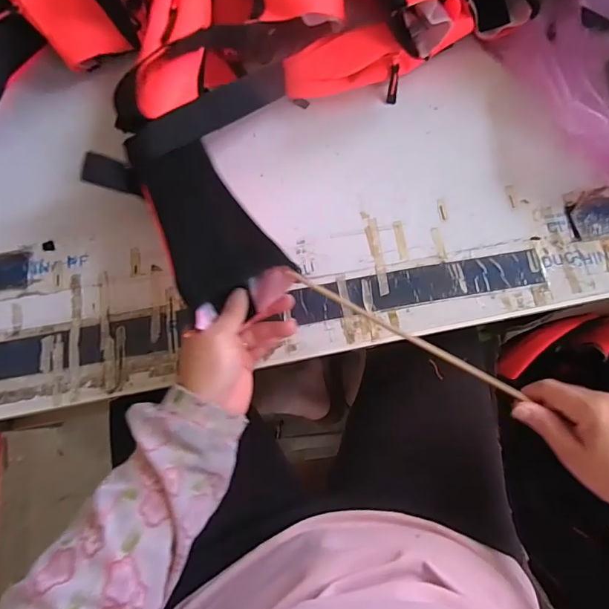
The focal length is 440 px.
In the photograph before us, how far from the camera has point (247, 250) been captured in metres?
0.428

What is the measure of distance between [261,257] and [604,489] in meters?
0.350

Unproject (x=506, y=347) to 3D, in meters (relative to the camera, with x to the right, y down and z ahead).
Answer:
(0.382, 0.077, 0.798)

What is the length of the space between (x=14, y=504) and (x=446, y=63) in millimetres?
1327

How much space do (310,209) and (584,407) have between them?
12.89 inches

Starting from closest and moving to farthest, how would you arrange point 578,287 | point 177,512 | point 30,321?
point 177,512
point 578,287
point 30,321

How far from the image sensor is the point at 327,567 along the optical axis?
362 millimetres

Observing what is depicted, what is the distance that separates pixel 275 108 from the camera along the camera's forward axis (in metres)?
0.514

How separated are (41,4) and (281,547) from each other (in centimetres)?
61.1

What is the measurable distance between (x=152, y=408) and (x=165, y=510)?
73 millimetres

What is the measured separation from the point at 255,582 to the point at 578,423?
296 millimetres

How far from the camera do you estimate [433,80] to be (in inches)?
19.81

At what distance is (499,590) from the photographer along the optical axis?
381 mm

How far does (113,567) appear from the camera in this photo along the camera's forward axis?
33.0 centimetres

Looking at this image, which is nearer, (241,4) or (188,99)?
(188,99)

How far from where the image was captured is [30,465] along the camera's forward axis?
1205 mm

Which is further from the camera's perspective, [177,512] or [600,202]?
[600,202]

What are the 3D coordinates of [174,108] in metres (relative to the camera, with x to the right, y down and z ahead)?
(-0.133, -0.207, 0.452)

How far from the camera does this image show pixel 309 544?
1.300 ft

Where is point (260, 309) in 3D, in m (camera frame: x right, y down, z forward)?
(-0.038, 0.001, 0.419)

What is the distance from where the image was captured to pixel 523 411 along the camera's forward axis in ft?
1.257

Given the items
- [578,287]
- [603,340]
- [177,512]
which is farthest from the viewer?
[603,340]

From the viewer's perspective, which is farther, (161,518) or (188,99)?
(188,99)
